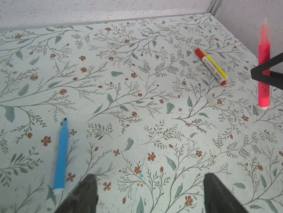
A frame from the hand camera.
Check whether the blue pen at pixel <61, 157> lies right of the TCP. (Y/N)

N

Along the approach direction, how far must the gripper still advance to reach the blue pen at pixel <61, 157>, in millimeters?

145mm

